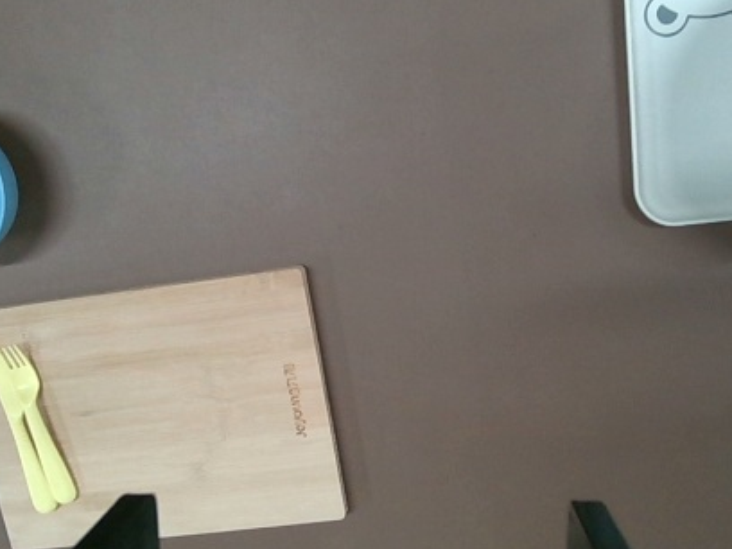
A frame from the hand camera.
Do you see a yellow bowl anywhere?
no
How far apart, point to point, are pixel (418, 406) and pixel (453, 146) in inches? Roughly is fine. Write numbers in words.
nine inches
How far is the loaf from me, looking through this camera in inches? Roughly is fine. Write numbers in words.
not in this picture
Along the viewing direction, how far away is the tray in inches? Roughly is fine. Write numbers in words.
twenty-two inches
Point to the cutting board.
(162, 400)
